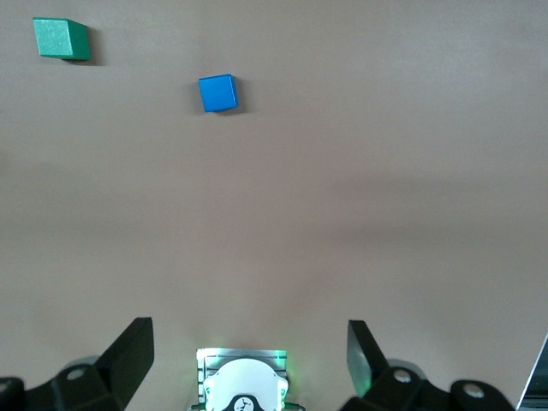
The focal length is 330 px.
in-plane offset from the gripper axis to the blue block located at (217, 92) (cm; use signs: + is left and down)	[7.4, -19.1]
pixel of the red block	Red block not visible.
